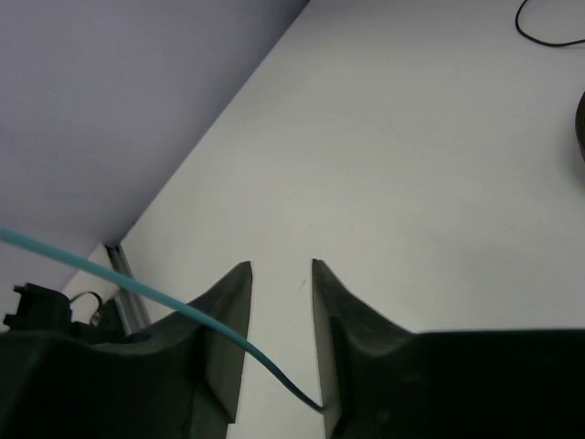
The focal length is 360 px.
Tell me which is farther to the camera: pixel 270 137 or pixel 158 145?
pixel 158 145

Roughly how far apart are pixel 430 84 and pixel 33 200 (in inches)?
26.93

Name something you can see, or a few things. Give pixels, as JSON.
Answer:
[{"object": "cable", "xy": [137, 283]}]

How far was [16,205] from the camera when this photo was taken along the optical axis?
638 mm

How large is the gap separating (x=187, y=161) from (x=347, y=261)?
0.43 meters

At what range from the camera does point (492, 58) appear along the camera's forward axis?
0.37m

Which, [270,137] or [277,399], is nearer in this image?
[277,399]

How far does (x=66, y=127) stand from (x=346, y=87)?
49.4 cm

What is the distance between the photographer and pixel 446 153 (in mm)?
346

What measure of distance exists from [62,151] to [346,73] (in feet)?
1.69

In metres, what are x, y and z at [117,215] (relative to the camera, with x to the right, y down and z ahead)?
(-0.363, -0.015, 0.738)

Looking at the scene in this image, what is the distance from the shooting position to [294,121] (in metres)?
0.53

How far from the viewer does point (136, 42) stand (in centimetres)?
63.6

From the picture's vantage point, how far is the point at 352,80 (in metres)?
0.49

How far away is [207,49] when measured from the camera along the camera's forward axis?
0.70 metres

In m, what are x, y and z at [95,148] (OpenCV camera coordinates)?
(-0.371, -0.138, 0.669)

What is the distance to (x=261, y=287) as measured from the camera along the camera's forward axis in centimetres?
40.3
